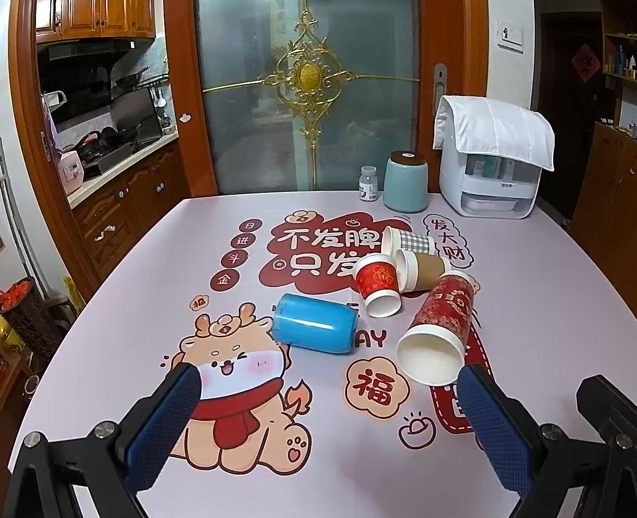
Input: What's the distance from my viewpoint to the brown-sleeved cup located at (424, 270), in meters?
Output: Around 0.461 m.
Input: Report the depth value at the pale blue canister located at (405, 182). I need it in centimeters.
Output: Its depth is about 69.7 cm.
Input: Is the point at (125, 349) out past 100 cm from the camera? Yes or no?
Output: no
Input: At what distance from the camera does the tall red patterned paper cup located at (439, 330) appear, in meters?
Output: Estimated at 0.315 m.
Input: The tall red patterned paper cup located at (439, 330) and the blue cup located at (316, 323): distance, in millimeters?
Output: Around 153 mm, point to point.
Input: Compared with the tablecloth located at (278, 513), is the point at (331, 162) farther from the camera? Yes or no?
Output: yes
